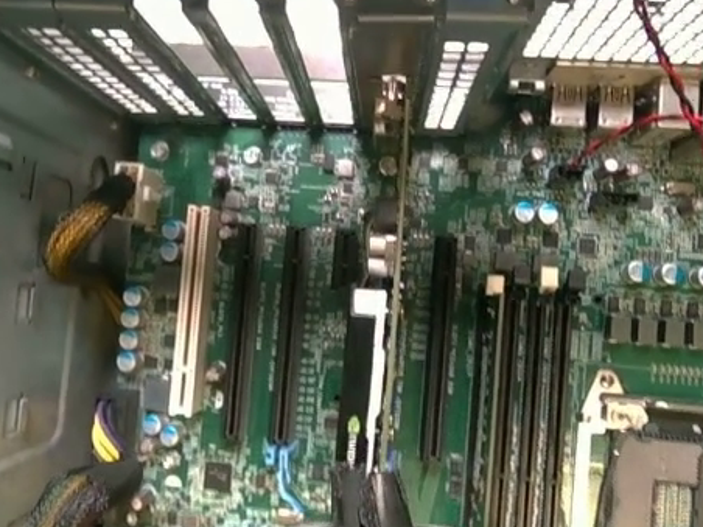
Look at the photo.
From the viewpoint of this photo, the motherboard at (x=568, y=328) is 0.247 m away.
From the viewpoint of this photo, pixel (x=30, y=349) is 0.207 m away.
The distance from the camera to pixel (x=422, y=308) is 0.254 m.
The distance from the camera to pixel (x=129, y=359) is 0.250 m.
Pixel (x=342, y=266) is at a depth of 0.255 m.
